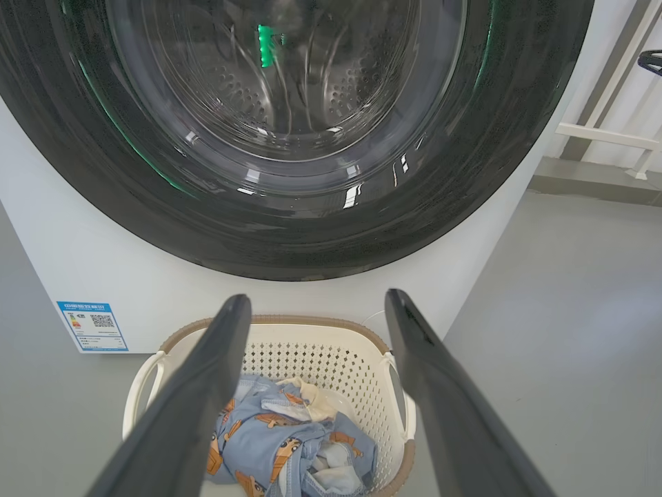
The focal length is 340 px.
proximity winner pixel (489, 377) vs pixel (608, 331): pixel (489, 377)
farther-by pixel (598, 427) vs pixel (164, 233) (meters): 0.20
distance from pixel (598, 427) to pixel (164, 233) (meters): 0.70
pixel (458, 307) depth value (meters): 0.52
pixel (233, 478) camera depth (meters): 0.38
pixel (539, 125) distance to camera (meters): 0.30
